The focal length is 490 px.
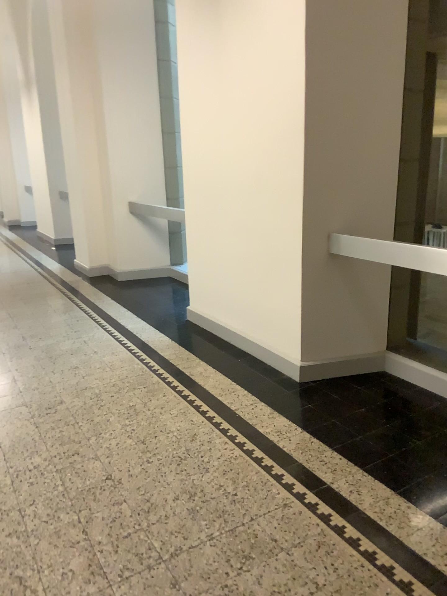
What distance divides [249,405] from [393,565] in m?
1.30

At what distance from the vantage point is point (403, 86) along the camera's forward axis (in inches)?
116

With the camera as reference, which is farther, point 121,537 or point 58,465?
point 58,465

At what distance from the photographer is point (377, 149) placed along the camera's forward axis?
9.72 ft

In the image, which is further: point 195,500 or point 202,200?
point 202,200

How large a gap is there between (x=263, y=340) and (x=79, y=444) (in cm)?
147

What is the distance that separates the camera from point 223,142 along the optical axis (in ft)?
11.7

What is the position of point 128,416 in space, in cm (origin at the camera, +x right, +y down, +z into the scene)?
(-55, 69, 284)

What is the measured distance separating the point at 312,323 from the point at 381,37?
1.71 m

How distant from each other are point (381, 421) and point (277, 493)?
0.84m

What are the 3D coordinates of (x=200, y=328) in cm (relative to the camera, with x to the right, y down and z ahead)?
(-21, 28, 427)

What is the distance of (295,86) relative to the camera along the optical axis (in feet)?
9.20

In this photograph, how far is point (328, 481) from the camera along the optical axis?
7.26 feet

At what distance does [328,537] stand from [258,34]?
2.77 m

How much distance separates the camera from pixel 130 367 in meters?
3.51

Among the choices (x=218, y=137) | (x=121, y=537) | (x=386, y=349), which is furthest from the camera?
(x=218, y=137)

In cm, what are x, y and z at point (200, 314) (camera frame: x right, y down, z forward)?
(-21, 16, 430)

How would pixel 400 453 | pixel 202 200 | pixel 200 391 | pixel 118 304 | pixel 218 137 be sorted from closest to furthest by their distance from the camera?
pixel 400 453, pixel 200 391, pixel 218 137, pixel 202 200, pixel 118 304

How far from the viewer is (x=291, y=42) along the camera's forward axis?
9.10ft

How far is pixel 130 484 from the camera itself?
7.38 feet

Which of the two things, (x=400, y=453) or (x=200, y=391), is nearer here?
(x=400, y=453)

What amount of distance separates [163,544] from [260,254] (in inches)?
78.9

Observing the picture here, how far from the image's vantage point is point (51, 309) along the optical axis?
484 cm
